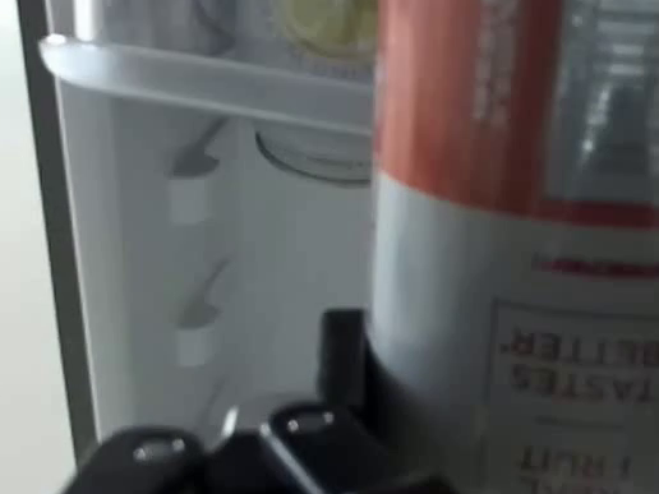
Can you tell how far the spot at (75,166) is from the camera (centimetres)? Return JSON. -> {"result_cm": 24.5}
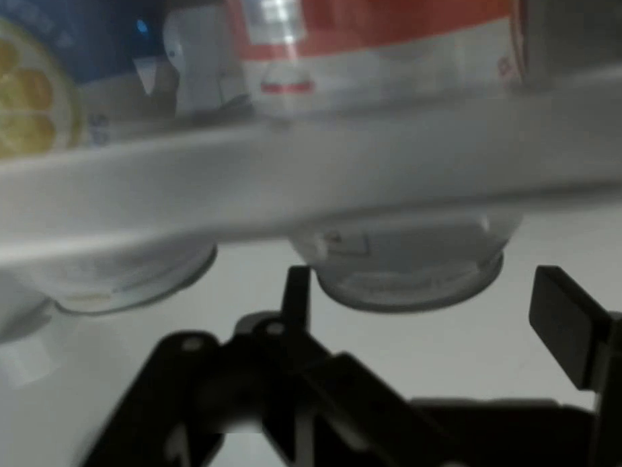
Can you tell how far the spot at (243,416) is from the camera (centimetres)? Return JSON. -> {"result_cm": 11.8}
